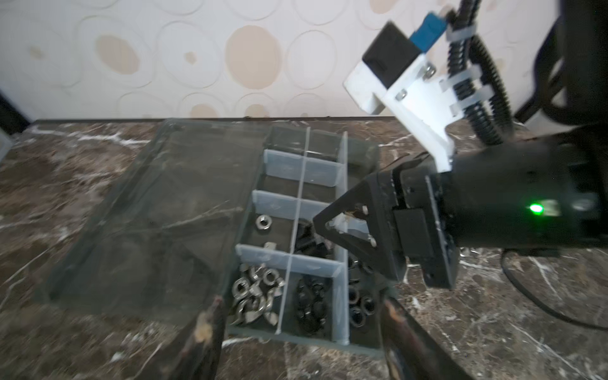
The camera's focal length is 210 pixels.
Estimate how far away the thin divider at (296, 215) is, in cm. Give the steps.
Actual size: about 28.4 cm
Edges: (278, 333), (310, 128)
Size in the image = sqrt((310 - 278)^2 + (333 - 128)^2) = 207 px
Distance from the camera = focal length * actual size / size in the image = 210 * 28.4 / 207 = 28.8 cm
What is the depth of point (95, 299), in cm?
24.5
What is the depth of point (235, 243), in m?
0.252
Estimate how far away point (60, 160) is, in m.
0.342
